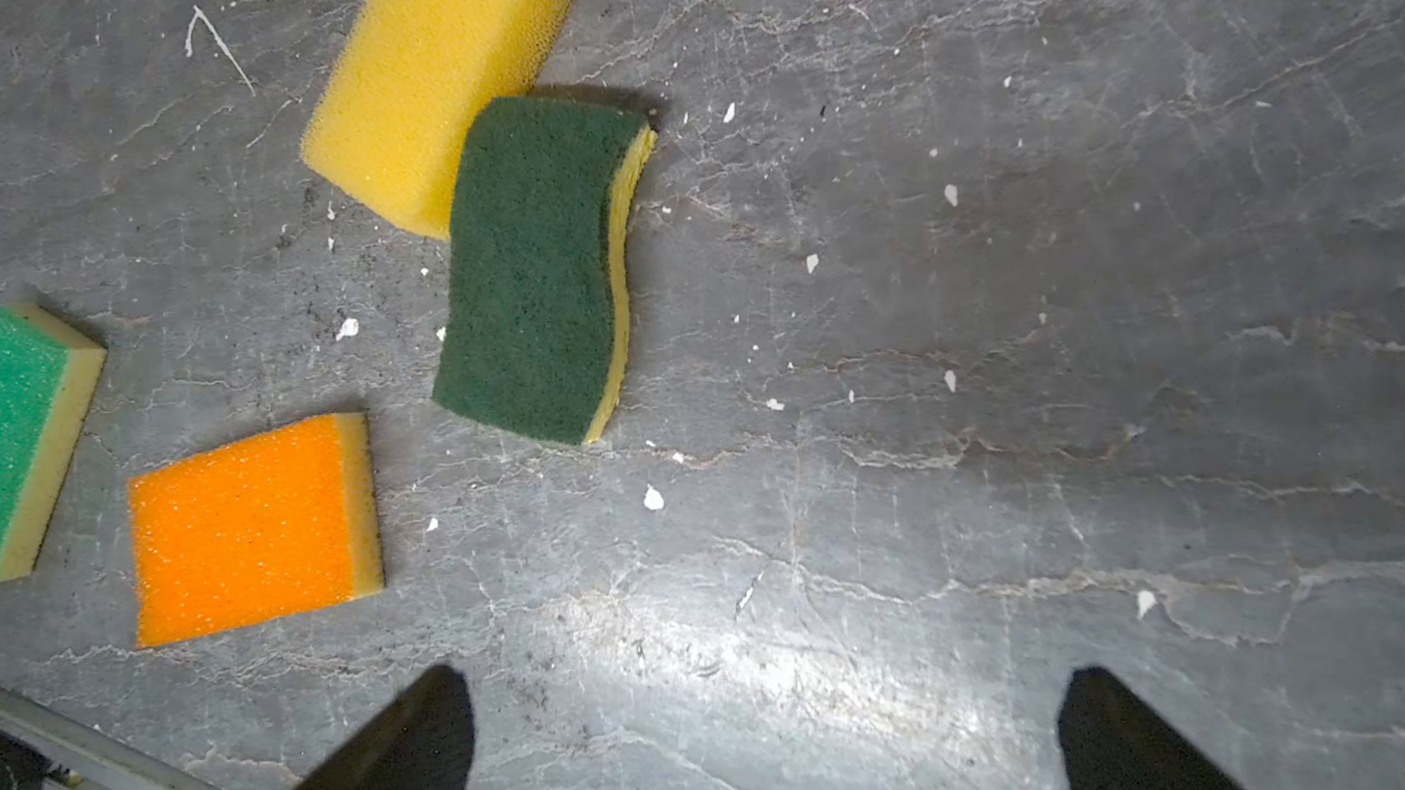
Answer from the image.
Suppose I flip the picture like a mirror. Where does the orange sponge at (252, 519) land relative to the green sponge at (535, 345): left or right? -> right
Would a gripper nudging the yellow sponge at (471, 0) straight to the image's closest side edge push it right or left? -> left
If you flipped this picture across its vertical axis, on which side of the orange sponge at (252, 519) would the yellow sponge at (471, 0) be: left or right? -> left
